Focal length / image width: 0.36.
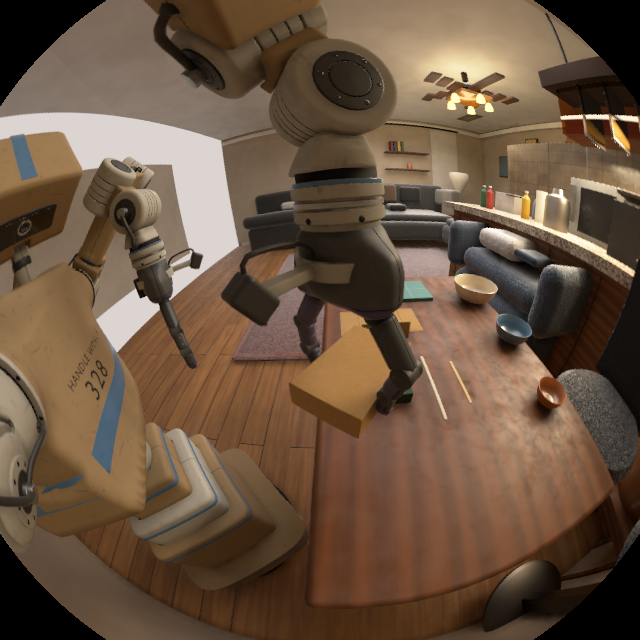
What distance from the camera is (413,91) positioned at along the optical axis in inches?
82.28

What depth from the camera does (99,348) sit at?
0.249 metres

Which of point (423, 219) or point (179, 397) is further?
point (423, 219)

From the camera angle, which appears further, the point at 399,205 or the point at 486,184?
the point at 486,184

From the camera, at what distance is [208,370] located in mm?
1586

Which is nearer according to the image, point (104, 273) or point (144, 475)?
point (144, 475)

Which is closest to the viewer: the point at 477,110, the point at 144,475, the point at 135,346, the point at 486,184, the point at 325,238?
the point at 325,238

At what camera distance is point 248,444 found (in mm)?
1058

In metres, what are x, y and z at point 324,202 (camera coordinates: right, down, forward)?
(0.002, -0.063, 0.114)

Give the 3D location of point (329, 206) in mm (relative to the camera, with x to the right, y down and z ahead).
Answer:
(5, -61, 114)

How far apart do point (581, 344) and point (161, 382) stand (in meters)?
2.750

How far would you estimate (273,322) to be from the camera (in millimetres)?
2029

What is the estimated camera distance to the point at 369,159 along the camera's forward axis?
0.337ft

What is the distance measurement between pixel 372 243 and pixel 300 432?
1.180 m

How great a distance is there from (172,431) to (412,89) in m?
4.431

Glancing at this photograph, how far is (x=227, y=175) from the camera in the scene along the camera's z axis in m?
4.424

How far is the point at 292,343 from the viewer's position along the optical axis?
5.706ft

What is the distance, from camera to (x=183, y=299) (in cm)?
287.0

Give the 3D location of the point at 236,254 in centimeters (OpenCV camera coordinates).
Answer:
(-180.9, -141.9, 466.7)

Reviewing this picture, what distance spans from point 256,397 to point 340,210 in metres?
1.400

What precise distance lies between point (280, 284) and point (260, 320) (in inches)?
0.86

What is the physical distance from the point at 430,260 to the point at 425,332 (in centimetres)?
301.4

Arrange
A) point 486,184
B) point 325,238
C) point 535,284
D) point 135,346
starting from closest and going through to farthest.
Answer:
point 325,238 < point 535,284 < point 135,346 < point 486,184
